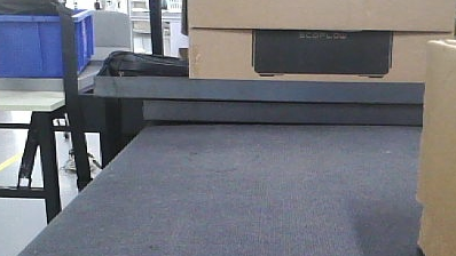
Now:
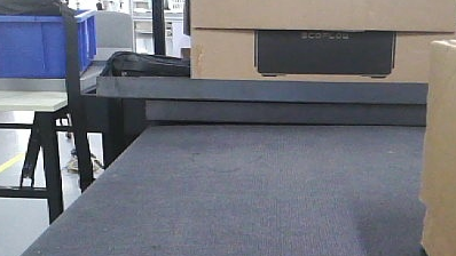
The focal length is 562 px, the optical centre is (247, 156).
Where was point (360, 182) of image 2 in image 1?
[357, 182]
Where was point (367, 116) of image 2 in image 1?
[364, 115]
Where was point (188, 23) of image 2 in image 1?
[186, 23]
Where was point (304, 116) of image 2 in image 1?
[301, 115]
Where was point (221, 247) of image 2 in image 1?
[218, 247]
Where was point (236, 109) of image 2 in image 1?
[233, 108]
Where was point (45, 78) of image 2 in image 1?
[42, 77]
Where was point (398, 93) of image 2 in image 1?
[394, 92]
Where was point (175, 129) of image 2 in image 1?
[173, 129]
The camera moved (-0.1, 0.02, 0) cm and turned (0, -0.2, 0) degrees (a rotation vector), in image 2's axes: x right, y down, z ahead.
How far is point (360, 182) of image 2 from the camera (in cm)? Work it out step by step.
Match in image 1: (357, 182)
Lens distortion: small
Corrected for the turn = (357, 182) rotated by (0, 0.2, 0) degrees = (359, 182)
Disparity in x = 359 - 360 = -1 px, too small to triangulate
Estimated depth ≈ 71.8 cm
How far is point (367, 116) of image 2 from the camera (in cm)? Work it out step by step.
Match in image 1: (364, 115)
Lens distortion: small
Corrected for the turn = (364, 115) rotated by (0, 0.2, 0) degrees = (366, 115)
Disparity in x = 366 - 367 = -1 px, too small to triangulate
Estimated depth ≈ 100.7 cm
